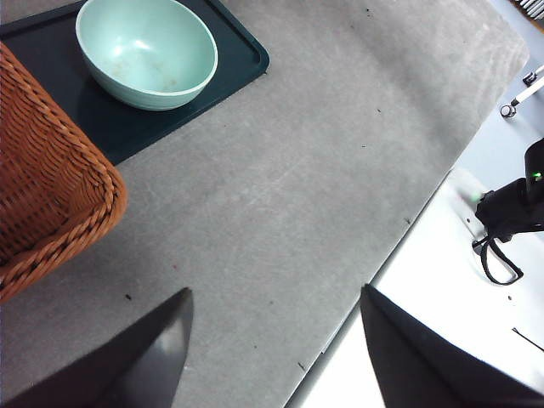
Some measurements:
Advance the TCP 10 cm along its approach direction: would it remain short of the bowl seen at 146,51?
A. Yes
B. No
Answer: A
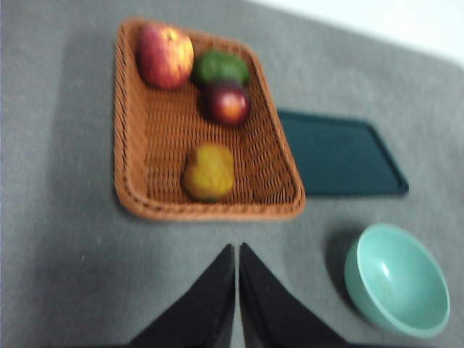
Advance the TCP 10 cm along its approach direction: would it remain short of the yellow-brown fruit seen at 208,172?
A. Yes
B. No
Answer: A
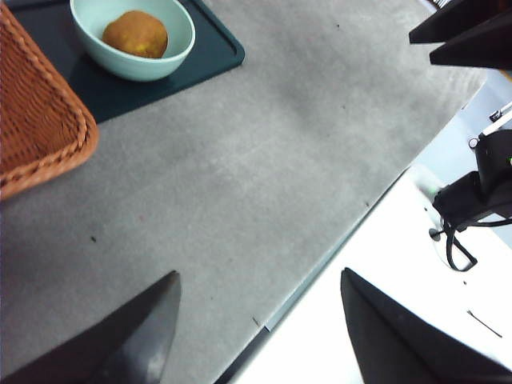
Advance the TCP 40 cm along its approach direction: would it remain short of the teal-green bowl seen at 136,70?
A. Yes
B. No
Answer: B
